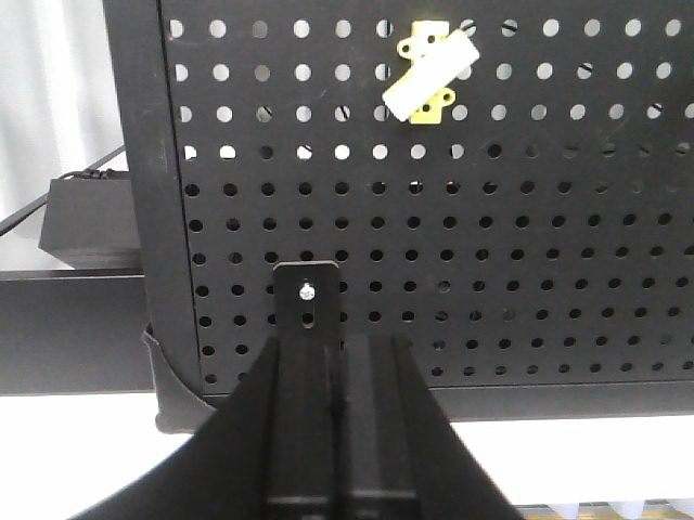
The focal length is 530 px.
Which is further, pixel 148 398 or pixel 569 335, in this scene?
pixel 148 398

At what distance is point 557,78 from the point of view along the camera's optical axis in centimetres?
21.3

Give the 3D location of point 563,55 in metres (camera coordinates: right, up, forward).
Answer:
(0.089, 0.070, 0.210)

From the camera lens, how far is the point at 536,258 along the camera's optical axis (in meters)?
0.24

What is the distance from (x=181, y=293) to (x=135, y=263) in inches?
2.43

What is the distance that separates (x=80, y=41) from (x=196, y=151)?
0.80 metres

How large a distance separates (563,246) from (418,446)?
19.1 centimetres

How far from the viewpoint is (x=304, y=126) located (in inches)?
8.54

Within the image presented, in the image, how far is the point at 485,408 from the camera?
10.72 inches

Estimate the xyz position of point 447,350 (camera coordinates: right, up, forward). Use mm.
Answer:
(54, -55, 259)

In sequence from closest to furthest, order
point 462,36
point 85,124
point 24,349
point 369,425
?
point 369,425 < point 462,36 < point 24,349 < point 85,124

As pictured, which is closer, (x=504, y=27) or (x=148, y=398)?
(x=504, y=27)

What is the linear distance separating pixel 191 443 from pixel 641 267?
0.767ft

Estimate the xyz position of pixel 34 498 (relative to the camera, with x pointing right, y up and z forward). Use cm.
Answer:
(-14.2, -12.4, 25.2)

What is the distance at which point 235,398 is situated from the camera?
8.5 centimetres

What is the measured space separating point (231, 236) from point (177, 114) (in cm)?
5.6

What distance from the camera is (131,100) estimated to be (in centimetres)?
21.1

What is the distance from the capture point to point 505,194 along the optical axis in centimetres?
23.1

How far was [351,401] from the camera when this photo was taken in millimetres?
87

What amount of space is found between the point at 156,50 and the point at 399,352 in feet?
0.53

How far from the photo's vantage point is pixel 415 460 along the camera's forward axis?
7.2 centimetres

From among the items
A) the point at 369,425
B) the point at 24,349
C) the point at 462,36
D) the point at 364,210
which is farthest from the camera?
the point at 24,349
